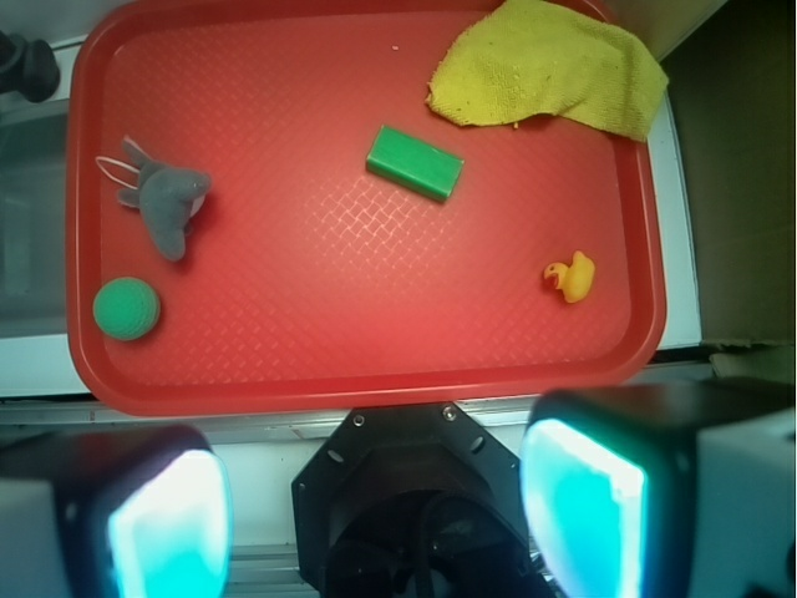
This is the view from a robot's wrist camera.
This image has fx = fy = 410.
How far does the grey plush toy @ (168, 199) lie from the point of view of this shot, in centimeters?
23.4 cm
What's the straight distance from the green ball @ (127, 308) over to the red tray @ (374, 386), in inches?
6.4 in
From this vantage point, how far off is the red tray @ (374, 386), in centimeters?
26.6 cm
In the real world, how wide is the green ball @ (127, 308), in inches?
1.5 in
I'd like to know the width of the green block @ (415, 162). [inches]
1.2 in
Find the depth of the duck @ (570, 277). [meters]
0.262 m
